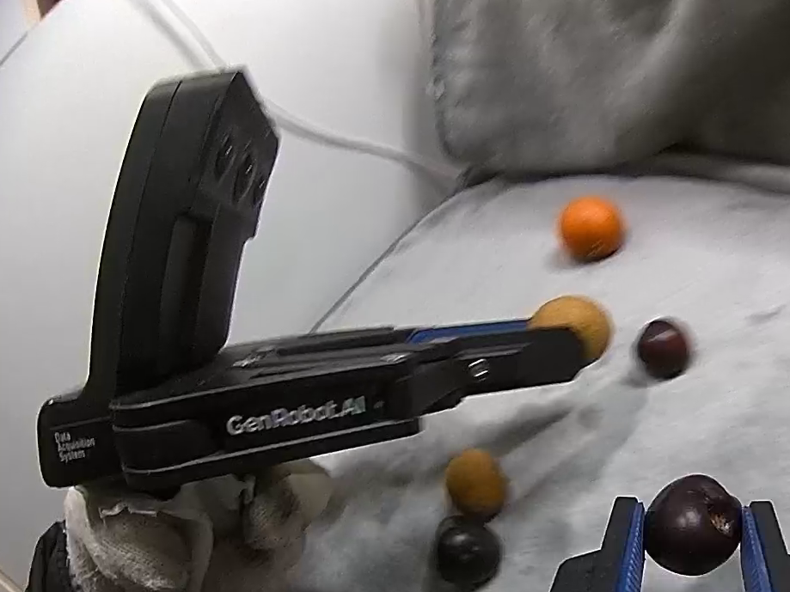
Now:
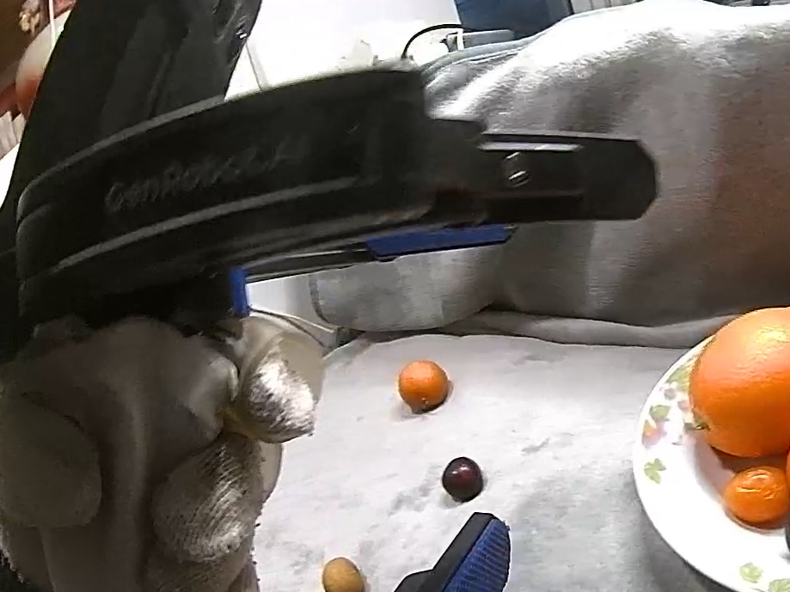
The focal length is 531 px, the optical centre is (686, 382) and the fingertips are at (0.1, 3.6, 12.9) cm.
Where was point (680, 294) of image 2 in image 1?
out of view
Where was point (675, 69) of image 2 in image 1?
out of view
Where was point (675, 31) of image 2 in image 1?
out of view
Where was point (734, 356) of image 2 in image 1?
out of view
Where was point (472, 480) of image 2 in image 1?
[678, 350]
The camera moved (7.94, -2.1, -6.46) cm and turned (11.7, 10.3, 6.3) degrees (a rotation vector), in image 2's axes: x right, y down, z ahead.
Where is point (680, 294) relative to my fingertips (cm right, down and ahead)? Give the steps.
Same point in image 1: out of view, so can't triangulate
Estimated depth ≈ 33.3 cm
Right of the camera = (x - centre x) · depth / focal length = (680 - 686) · 33.3 / 531 = -0.4 cm
Down from the camera = (y - centre y) · depth / focal length = (294 - 382) · 33.3 / 531 = -5.5 cm
Offset = (right, down, depth) - fingertips = (-0.4, -5.5, 33.3) - (0.1, 3.6, 12.9) = (-0.5, -9.1, 20.4) cm
Would the fingertips close on that exact spot? no
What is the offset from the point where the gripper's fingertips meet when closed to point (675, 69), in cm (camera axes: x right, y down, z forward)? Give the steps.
Same point in image 1: out of view, so can't triangulate
Estimated depth ≈ 23.3 cm
Right of the camera ≈ -0.6 cm
Down from the camera ≈ -15.7 cm
Offset = (right, down, depth) - fingertips = (-0.6, -15.7, 23.3) - (0.1, 3.6, 12.9) = (-0.7, -19.3, 10.4) cm
Would the fingertips close on that exact spot? no
